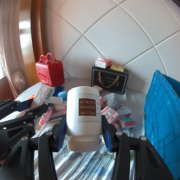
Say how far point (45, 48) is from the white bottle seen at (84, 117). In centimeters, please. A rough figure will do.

93 centimeters.

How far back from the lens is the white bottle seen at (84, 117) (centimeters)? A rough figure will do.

9 centimeters.

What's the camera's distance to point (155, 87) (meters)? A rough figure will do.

0.31 meters.

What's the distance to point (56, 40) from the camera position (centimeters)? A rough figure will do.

72 centimeters.

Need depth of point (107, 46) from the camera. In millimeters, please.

603 millimeters.

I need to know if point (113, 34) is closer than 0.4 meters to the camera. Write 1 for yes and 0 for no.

0

